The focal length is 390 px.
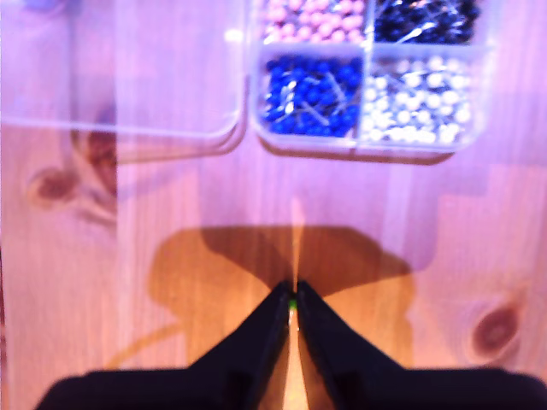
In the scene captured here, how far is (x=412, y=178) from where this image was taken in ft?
0.403

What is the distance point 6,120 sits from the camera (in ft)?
0.451

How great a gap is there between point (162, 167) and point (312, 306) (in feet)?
0.225

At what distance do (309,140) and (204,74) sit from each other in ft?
0.142

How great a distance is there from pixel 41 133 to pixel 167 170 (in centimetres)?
4.7

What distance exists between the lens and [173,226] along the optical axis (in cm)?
13.6

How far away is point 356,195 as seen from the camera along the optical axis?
0.413ft

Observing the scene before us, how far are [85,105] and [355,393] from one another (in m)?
0.125

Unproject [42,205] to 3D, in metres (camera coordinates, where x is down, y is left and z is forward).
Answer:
(-0.002, 0.086, 0.141)

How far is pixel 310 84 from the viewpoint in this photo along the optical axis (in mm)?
115

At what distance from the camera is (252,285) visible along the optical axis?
13.5 centimetres

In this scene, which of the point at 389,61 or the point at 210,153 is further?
the point at 210,153

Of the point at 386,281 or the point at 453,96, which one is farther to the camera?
the point at 386,281

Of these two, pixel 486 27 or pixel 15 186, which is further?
pixel 15 186

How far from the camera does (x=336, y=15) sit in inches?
4.35

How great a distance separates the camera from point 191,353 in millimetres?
142

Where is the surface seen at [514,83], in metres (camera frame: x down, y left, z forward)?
(-0.037, -0.069, 0.115)

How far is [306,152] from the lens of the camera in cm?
12.6

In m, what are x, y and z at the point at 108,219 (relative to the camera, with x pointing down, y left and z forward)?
(0.004, 0.061, 0.139)

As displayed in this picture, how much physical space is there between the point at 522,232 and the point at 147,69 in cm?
13.1

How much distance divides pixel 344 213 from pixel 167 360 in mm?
85
